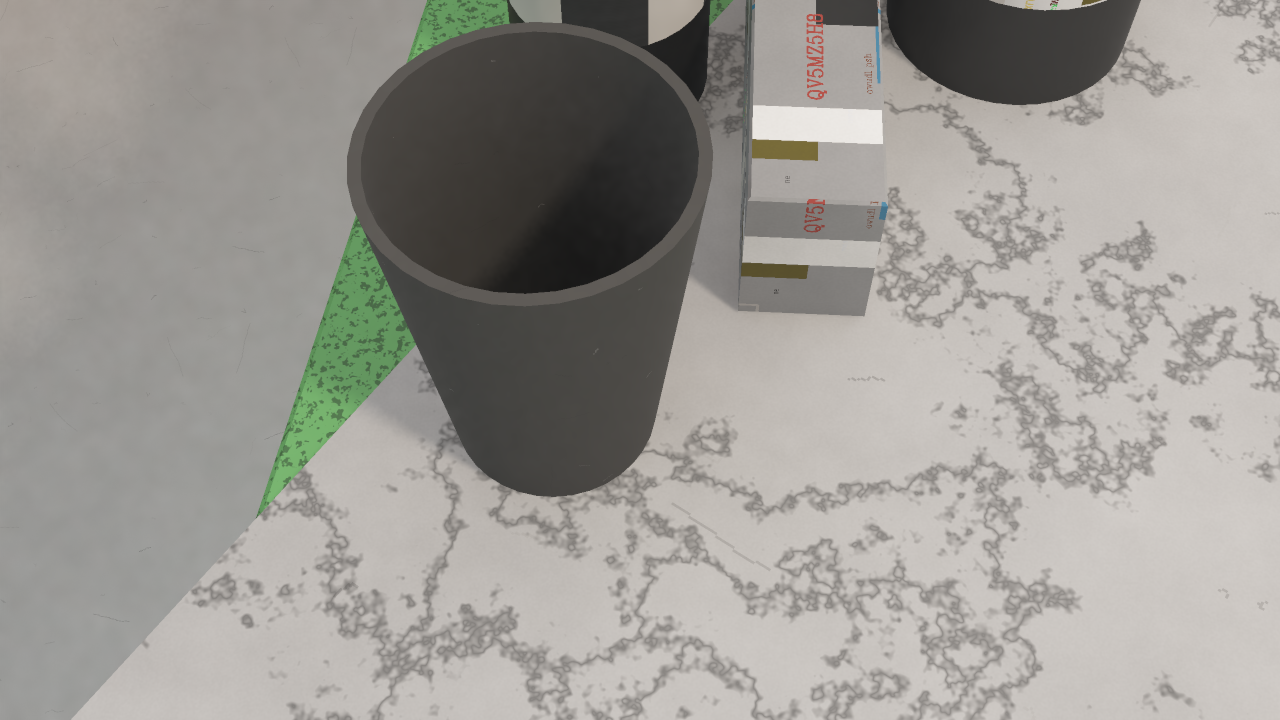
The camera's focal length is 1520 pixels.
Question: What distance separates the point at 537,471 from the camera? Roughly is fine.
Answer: 38 centimeters

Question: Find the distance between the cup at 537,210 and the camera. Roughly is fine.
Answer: 38 centimeters

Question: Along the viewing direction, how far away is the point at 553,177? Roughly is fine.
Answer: 37 centimeters

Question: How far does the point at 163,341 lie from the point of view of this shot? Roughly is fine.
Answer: 119 centimeters

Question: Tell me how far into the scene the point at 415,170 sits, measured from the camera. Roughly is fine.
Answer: 35 centimeters

